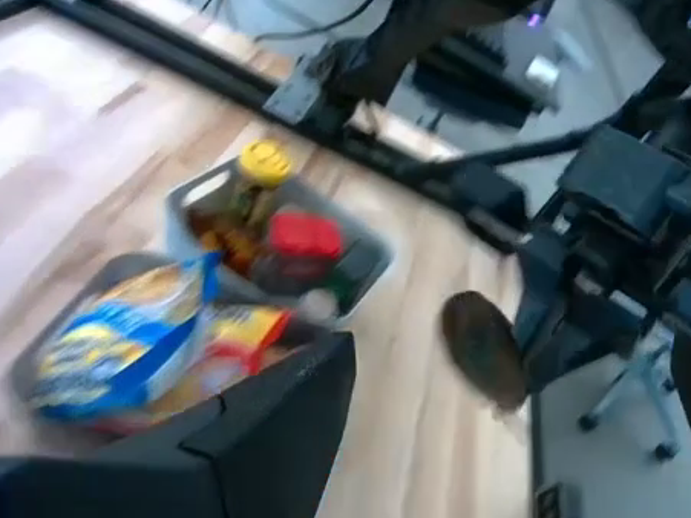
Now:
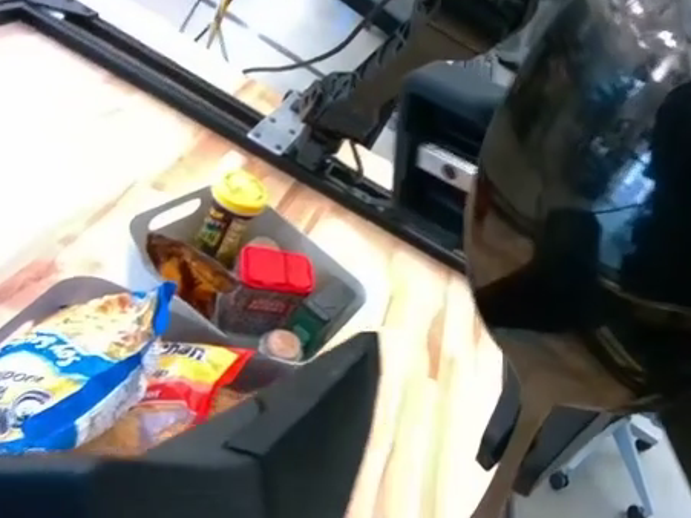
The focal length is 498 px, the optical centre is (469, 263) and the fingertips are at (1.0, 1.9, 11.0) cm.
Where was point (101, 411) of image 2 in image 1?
[167, 371]
